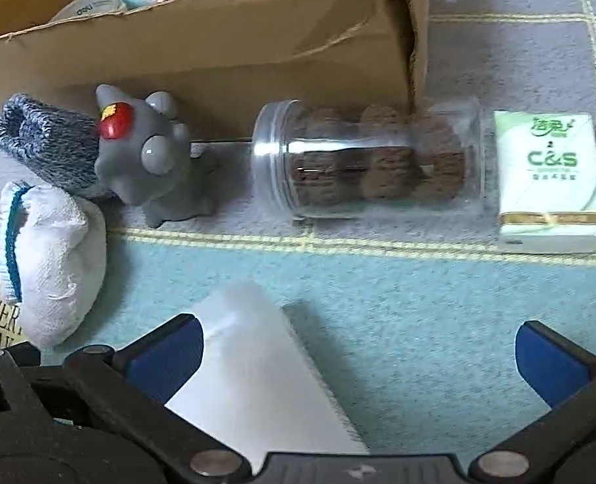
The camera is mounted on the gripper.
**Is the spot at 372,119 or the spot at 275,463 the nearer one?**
the spot at 275,463

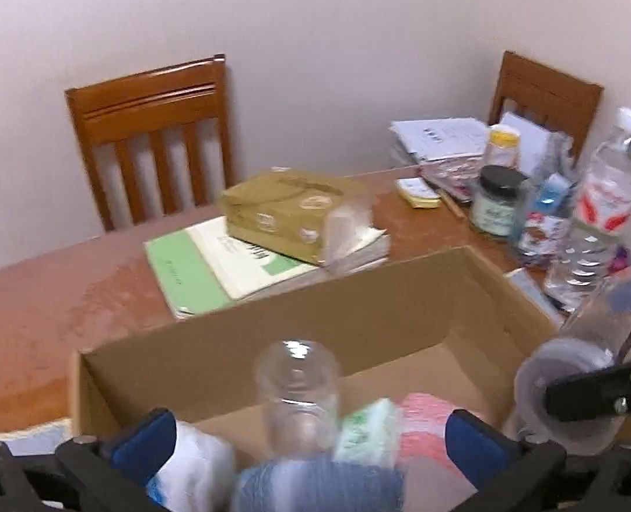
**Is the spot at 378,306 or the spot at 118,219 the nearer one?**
the spot at 378,306

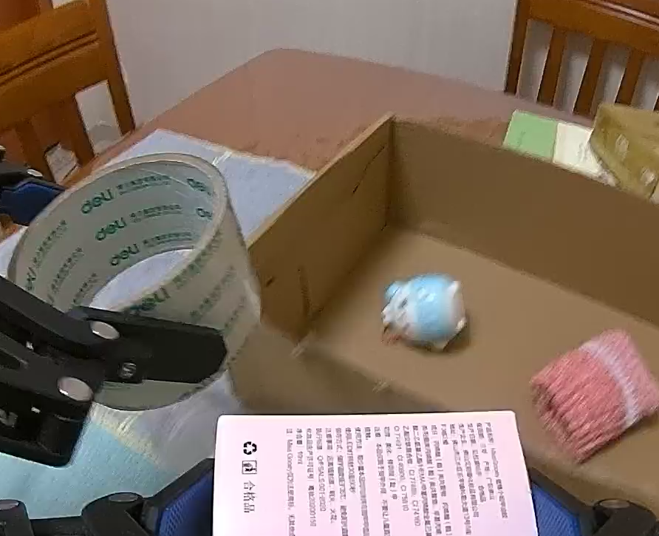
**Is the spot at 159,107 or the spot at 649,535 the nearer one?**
the spot at 649,535

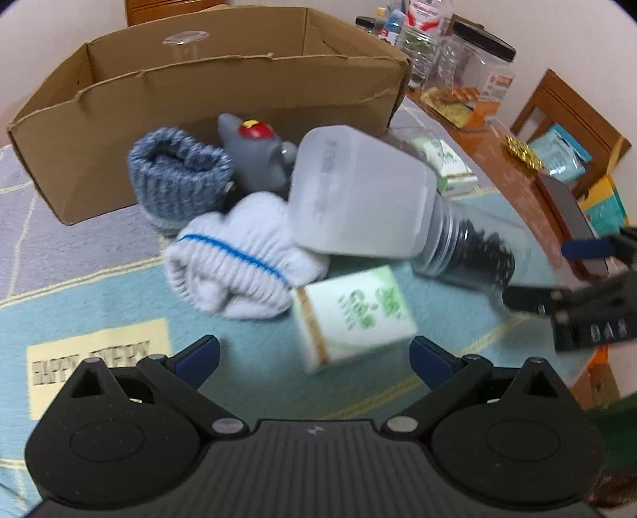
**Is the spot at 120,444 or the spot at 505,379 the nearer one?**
the spot at 120,444

